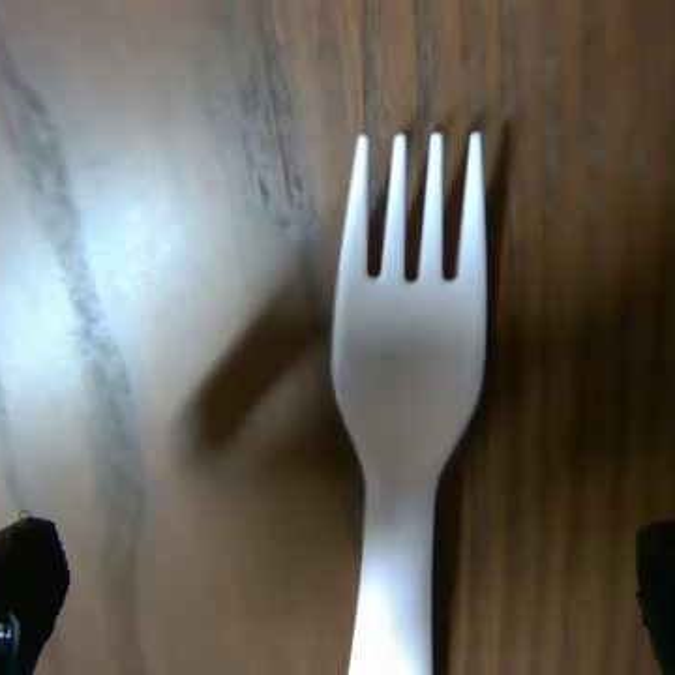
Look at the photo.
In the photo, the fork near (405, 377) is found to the right of the gripper.
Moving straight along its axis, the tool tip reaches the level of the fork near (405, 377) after 3 cm.
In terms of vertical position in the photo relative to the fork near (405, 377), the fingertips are further down.
